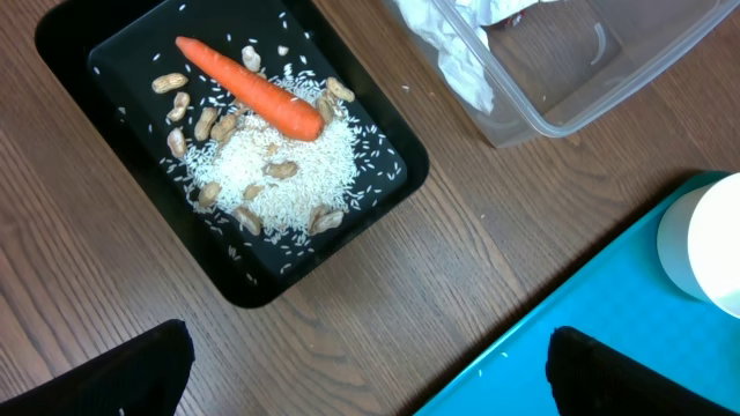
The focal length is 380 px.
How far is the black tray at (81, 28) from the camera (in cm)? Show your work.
Actual span ≈ 19.2 cm
Edge pixels: (134, 176), (329, 27)
Span in the image = √((329 − 134)² + (176 − 27)²) = 245 px
Depth = focal length × actual span / span in the image = 380 × 19.2 / 245 = 29.8 cm
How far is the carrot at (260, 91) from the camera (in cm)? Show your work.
Actual span ≈ 13.0 cm
Edge pixels: (188, 38), (318, 135)
Span in the image = √((318 − 188)² + (135 − 38)²) = 162 px
Depth = focal length × actual span / span in the image = 380 × 13.0 / 162 = 30.5 cm
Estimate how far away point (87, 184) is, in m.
0.31
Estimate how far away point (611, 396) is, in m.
0.07
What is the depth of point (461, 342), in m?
0.32
